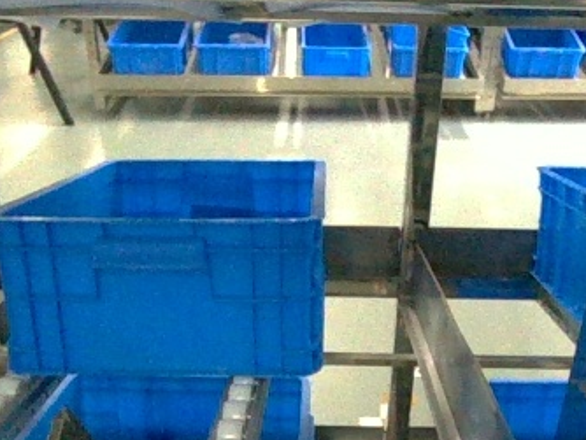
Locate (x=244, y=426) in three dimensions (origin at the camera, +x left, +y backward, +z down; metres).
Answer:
(0.044, -0.627, 0.187)

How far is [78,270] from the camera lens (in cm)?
67.7

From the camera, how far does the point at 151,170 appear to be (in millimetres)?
1102

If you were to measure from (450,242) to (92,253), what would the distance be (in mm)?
593

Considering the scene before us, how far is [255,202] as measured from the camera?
3.579 feet

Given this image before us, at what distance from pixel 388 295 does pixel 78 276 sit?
21.00 inches

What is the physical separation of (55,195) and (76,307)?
21.9 cm

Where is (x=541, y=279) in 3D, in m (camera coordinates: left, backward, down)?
(-0.366, -1.027, 0.088)

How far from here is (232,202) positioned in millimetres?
1090

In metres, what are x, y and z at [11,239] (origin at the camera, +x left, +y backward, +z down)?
(0.260, -0.671, 0.019)

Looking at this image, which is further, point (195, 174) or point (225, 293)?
point (195, 174)

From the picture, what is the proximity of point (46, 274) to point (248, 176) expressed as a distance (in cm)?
45.1

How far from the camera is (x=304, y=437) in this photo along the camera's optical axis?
111.9cm

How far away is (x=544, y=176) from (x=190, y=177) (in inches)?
20.43

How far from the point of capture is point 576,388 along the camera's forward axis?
0.304 meters

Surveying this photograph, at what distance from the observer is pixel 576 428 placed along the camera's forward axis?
0.997ft

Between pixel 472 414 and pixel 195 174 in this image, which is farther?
pixel 195 174

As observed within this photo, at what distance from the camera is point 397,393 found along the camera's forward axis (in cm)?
118.6

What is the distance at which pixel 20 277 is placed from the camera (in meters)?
0.683

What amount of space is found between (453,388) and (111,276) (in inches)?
14.05
